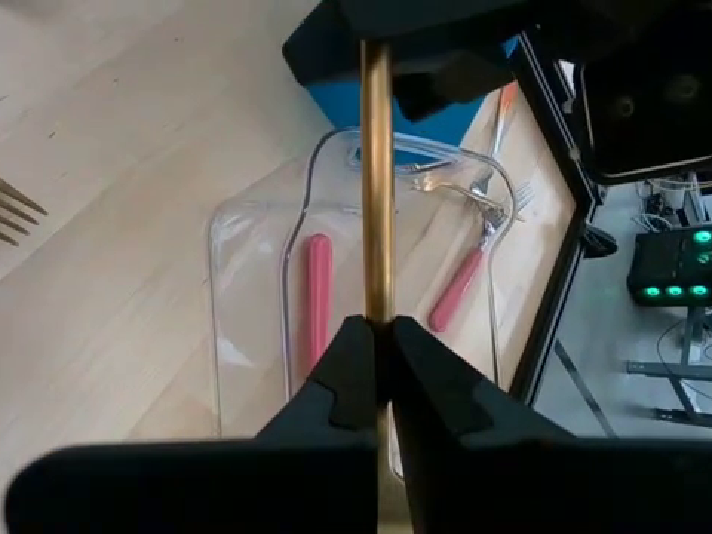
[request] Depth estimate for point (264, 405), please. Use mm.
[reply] 291 mm
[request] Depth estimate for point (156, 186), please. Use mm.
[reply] 255 mm
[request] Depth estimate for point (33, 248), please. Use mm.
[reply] 212 mm
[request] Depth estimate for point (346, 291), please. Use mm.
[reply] 346 mm
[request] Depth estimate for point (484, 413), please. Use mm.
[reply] 65 mm
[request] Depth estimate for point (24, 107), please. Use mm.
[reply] 214 mm
